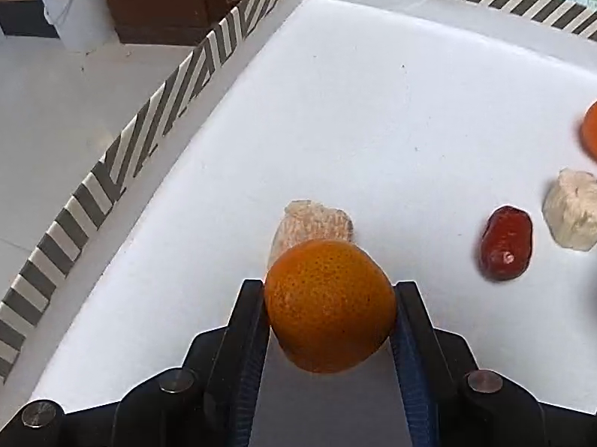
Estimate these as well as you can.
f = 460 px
Prompt: What is the distance between the camera and the orange? Tell me briefly.
Response: 100 millimeters from the camera.

Prompt: How wide does the orange measure? Tell me briefly.
Response: Approximately 30 millimeters.

